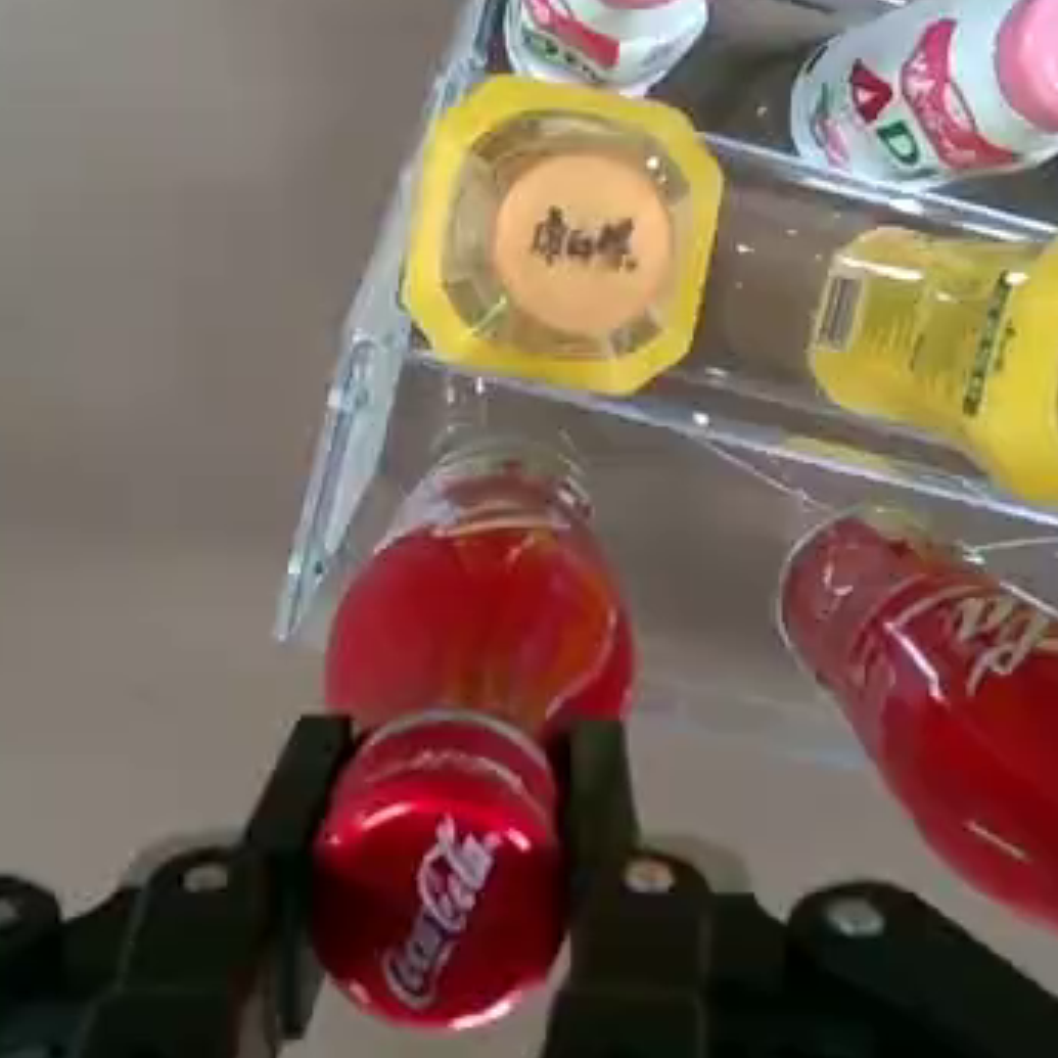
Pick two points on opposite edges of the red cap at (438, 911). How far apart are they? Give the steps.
Actual size ≈ 3.2 cm
Endpoints: (438, 713), (438, 1025)
Size in the image = 1025 − 713 = 312 px
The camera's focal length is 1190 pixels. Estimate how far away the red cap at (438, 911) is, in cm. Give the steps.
Depth = focal length × actual size ÷ size in the image = 1190 × 3.2 ÷ 312 = 12.2 cm
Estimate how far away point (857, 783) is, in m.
0.527
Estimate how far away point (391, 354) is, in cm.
28.2
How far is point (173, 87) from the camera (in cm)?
48.2
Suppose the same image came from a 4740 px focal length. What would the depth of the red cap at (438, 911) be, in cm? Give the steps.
Depth = focal length × actual size ÷ size in the image = 4740 × 3.2 ÷ 312 = 48.6 cm
